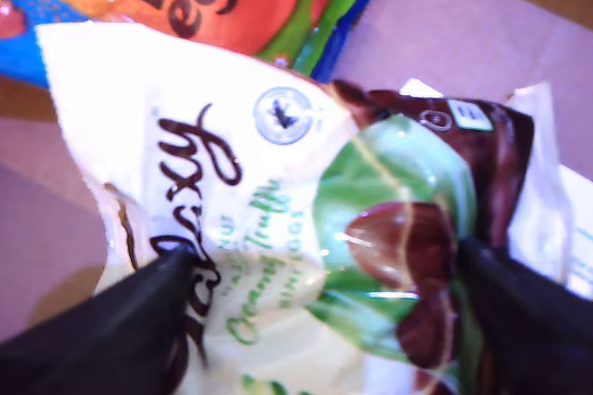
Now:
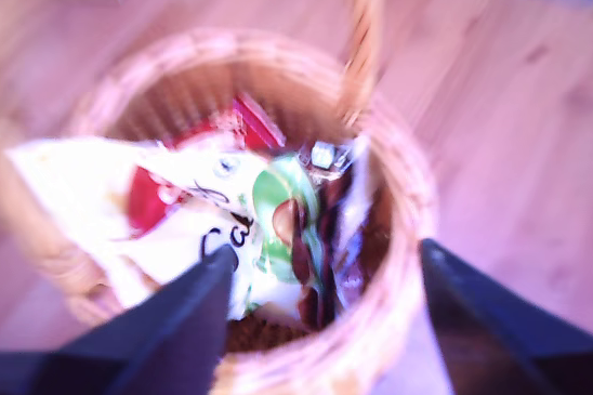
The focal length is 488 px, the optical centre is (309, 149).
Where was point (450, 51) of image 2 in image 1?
out of view
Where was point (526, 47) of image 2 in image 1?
out of view
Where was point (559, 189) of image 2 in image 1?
out of view
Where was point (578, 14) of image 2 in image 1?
out of view
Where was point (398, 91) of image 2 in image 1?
out of view
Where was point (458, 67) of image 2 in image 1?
out of view
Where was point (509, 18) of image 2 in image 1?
out of view
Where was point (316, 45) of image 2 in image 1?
out of view
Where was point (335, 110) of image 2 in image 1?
out of view
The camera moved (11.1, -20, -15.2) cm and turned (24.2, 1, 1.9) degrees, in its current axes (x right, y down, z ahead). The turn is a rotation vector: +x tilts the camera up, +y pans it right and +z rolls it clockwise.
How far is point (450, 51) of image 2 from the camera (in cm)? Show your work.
Match in image 1: out of view, so can't triangulate
Estimated depth ~ 48.1 cm
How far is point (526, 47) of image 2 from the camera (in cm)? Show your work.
Match in image 1: out of view, so can't triangulate
Estimated depth ~ 47.8 cm
